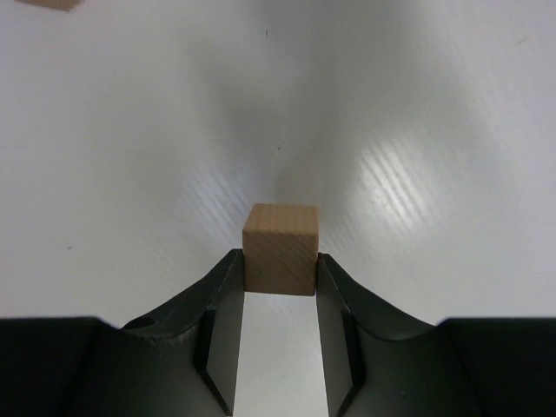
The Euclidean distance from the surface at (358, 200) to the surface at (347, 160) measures 0.02 m.
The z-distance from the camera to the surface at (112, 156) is 0.18 m.
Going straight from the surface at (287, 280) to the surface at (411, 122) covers 0.09 m.
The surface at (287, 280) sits 0.14 m from the camera.
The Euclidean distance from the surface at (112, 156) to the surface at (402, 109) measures 0.15 m.
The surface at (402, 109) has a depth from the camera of 0.15 m.
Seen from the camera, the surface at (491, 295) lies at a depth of 0.18 m.
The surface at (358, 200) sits 0.17 m from the camera.
